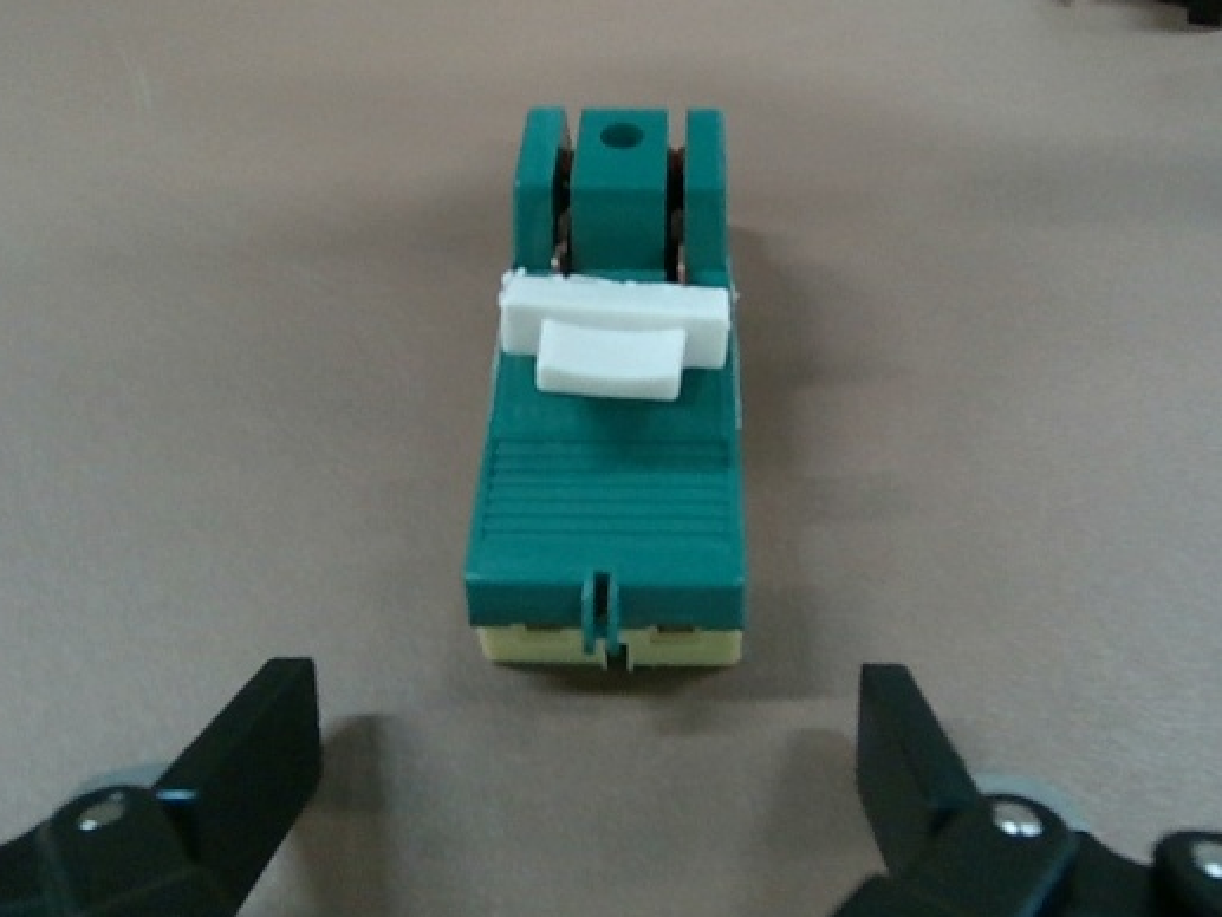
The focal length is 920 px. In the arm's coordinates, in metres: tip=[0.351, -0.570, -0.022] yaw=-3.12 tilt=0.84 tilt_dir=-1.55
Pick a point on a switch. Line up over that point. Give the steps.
Switch: at (608, 454)
Spot straight below the gripper: (585, 715)
Error right in the image ≈ 0.006 m
Error up in the image ≈ 0.028 m
Image right, in the arm's axes = (cos(yaw), sin(yaw)) = (cos(-3.12), sin(-3.12)) = (-1.000, -0.022)
Image up, in the arm's axes = (-sin(yaw), cos(yaw)) = (0.022, -1.000)
Move = error right * image right + error up * image up = 0.006 * (-1.000, -0.022) + 0.028 * (0.022, -1.000) = (-0.005, -0.028) m
New position = tip + move = (0.351, -0.570) + (-0.005, -0.028) = (0.346, -0.598) m
Distance to move = sqrt((-0.005)^2 + (-0.028)^2) = 0.028 m
Lined up before moving (within 0.02 m)? 0.028 >= 0.02, so no
